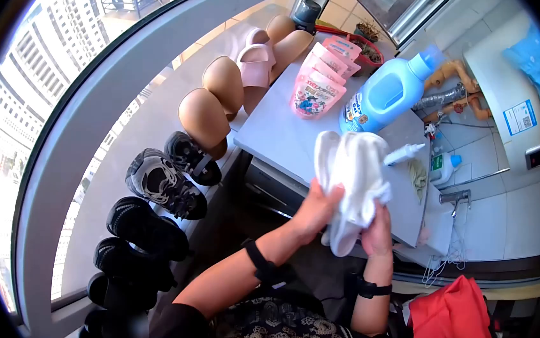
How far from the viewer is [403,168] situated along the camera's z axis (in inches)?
22.91

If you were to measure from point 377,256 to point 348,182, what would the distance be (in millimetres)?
166

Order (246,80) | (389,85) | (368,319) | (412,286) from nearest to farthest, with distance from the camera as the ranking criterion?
1. (368,319)
2. (389,85)
3. (246,80)
4. (412,286)

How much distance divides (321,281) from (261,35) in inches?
58.73

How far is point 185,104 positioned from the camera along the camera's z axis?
1.380ft

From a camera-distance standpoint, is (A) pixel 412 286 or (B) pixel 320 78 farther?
(A) pixel 412 286

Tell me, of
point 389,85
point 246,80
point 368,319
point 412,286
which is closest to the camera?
point 368,319

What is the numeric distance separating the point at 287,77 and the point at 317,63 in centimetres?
16.4

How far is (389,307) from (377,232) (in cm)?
18.3

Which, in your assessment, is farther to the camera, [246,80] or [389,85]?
[246,80]

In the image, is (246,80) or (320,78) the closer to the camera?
(320,78)

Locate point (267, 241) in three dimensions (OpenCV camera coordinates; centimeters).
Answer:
(-0.5, 11.3, 29.3)

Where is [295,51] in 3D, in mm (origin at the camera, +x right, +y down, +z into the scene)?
(84, -399, 575)

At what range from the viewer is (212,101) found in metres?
0.44

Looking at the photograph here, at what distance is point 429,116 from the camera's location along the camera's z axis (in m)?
0.71

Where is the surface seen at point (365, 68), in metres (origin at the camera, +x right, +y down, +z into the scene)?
(0.339, -0.370, 0.581)

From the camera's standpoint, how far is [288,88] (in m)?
0.56

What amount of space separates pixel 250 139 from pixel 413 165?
1.977ft

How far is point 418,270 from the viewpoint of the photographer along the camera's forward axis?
2.433 feet

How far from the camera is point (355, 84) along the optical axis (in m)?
0.64

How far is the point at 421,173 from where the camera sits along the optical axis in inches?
22.64

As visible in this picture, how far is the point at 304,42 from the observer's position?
0.56 metres

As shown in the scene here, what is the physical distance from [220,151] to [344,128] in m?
0.38
